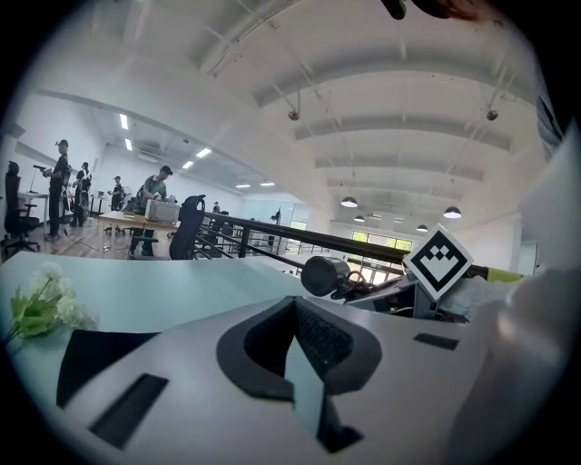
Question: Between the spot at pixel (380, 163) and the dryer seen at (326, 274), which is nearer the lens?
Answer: The dryer seen at (326, 274)

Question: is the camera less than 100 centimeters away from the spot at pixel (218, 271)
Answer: Yes

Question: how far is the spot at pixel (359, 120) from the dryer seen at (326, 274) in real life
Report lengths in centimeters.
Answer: 377.7 centimeters

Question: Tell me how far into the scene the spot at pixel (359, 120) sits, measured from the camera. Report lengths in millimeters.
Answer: 2462 millimeters

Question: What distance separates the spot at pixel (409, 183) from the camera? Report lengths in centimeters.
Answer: 371.9 centimeters

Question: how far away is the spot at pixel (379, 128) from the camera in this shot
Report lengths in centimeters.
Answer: 230.2 centimeters

